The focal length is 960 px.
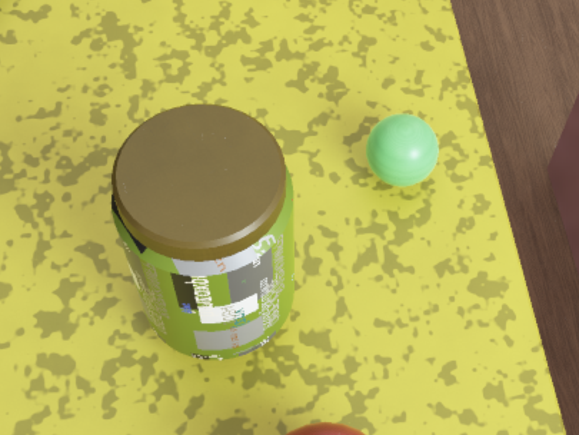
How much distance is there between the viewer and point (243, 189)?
39.2 centimetres

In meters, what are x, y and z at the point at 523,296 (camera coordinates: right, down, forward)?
(0.124, 0.042, 0.498)

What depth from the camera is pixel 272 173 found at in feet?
1.299

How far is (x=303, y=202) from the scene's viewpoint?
0.528 metres

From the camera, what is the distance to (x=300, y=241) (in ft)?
1.693

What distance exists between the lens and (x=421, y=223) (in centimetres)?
52.0

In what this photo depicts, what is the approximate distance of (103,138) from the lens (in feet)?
1.801

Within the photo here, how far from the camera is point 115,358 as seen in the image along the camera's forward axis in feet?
1.592

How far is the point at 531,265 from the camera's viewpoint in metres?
1.262

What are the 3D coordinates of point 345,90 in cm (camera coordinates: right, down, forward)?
(3.3, -7.5, 56.5)

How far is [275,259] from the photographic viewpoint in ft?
1.363

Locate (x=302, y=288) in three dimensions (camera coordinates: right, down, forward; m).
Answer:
(0.007, 0.037, 0.502)
